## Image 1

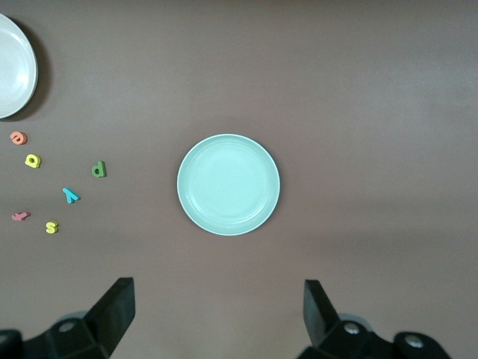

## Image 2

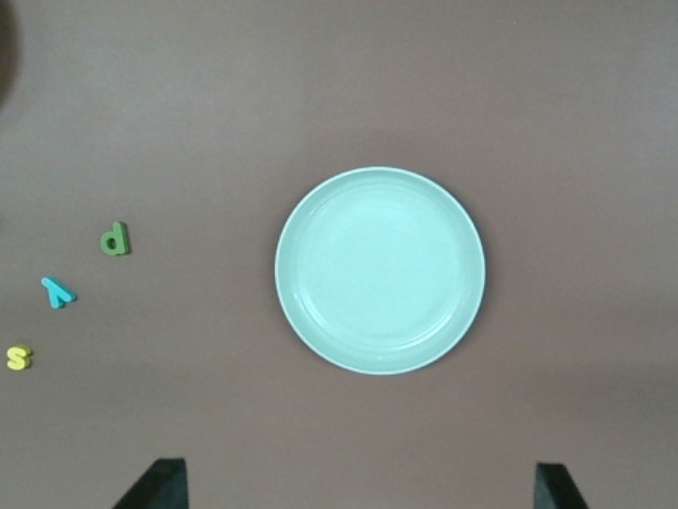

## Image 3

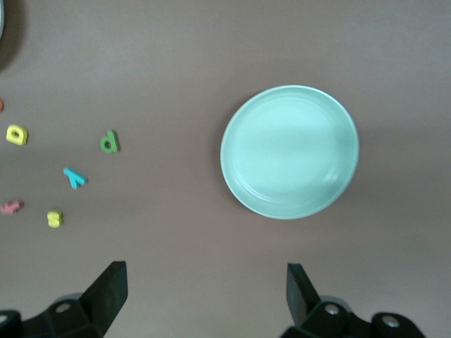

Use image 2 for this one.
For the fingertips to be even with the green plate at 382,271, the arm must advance 16.3in.
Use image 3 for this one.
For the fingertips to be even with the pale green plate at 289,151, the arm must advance 10.0in.
